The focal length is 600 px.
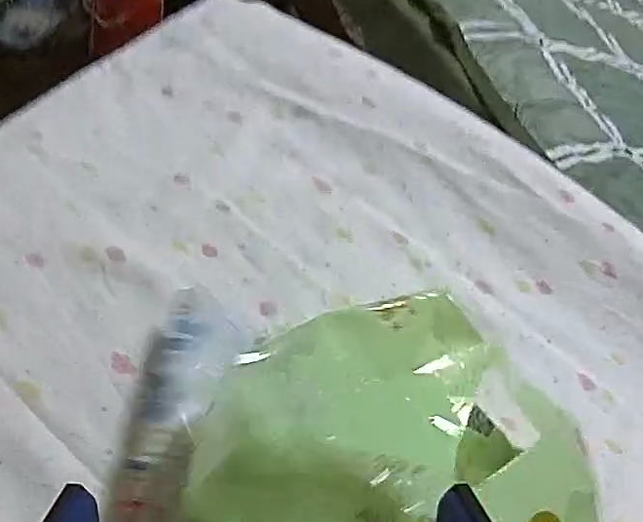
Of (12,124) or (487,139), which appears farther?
(487,139)

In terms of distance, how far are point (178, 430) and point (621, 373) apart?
22.4cm

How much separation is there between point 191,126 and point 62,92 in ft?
0.294

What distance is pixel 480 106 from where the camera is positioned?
0.920 metres

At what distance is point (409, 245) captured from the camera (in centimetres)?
30.6

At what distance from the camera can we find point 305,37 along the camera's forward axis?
0.395 m

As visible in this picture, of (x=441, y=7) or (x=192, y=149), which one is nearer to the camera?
(x=192, y=149)

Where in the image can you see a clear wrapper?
(165, 429)

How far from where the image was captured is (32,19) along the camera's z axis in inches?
62.77

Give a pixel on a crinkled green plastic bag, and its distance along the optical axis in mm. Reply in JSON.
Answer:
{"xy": [369, 429], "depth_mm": 159}

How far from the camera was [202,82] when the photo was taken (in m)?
0.358

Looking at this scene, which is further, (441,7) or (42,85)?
(42,85)

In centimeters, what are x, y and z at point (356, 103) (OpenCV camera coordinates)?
(2.2, -9.7, 35.9)

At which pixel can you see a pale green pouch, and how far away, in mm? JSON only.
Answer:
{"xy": [320, 438], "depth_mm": 152}

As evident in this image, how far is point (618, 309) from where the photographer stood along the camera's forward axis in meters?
0.304

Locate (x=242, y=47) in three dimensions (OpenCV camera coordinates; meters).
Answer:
(-0.050, -0.145, 0.382)

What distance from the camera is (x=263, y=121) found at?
1.127 feet

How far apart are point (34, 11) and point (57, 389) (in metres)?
1.788

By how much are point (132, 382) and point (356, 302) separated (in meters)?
0.106

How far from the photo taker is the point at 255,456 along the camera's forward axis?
151 mm
